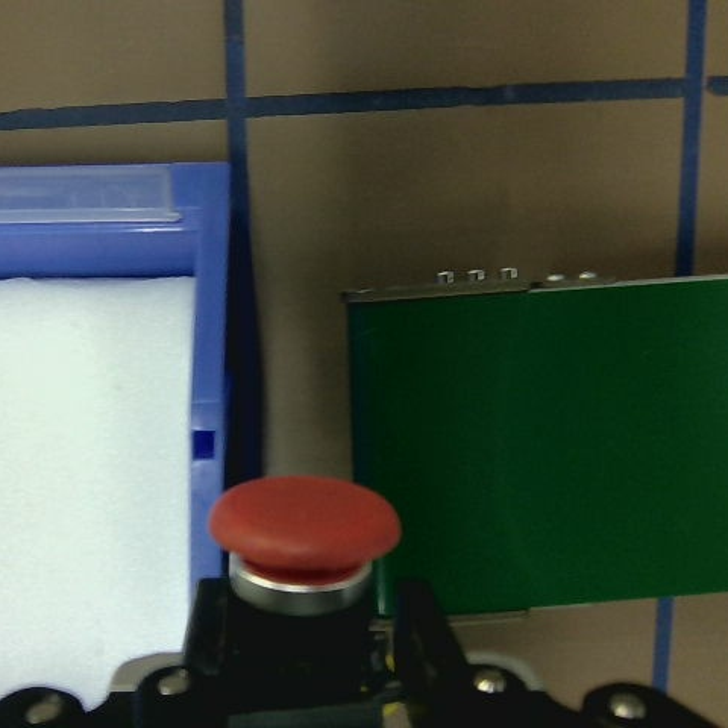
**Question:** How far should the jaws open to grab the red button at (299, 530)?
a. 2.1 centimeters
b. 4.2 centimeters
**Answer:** b

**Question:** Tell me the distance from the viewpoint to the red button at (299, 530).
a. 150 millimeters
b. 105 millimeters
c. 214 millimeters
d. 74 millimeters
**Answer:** a

